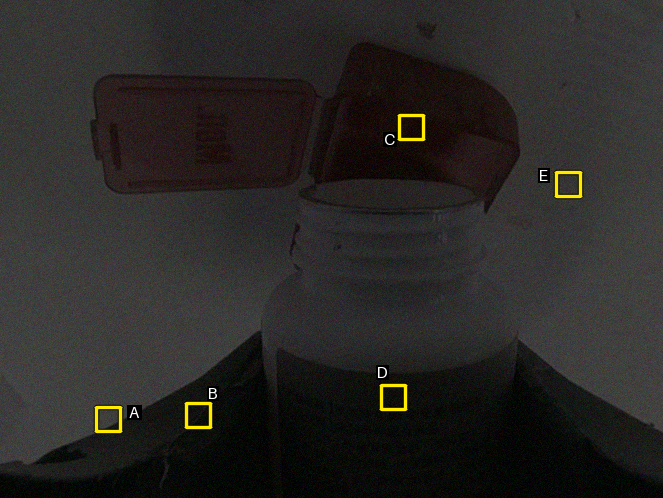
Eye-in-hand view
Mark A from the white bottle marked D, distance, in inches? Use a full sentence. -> The estimated distance from the white bottle marked D to mark A is 10.4 inches.
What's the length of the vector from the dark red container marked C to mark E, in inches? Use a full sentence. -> The Euclidean distance from the dark red container marked C to mark E measures 2.0 inches.
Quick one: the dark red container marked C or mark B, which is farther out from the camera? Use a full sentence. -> When mark B and the dark red container marked C are compared by camera distance, the farther is the dark red container marked C.
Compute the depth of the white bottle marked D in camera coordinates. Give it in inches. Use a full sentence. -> In camera coordinates, the white bottle marked D has a depth of 3.8 inches.
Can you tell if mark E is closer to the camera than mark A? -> yes
